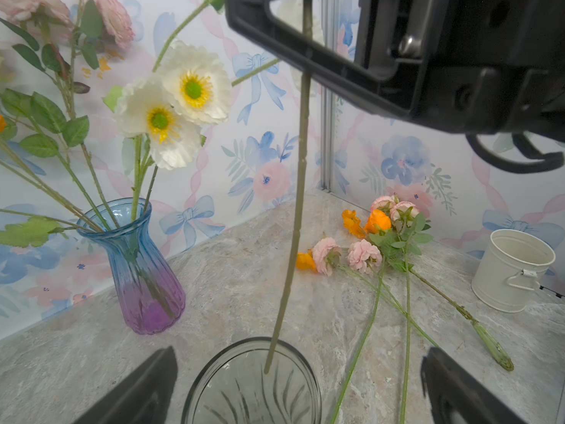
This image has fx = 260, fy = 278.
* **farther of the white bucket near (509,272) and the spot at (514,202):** the spot at (514,202)
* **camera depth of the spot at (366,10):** 11 centimetres
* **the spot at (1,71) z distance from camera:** 42 centimetres
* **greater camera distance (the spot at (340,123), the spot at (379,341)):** the spot at (340,123)
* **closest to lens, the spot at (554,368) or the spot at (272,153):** the spot at (554,368)
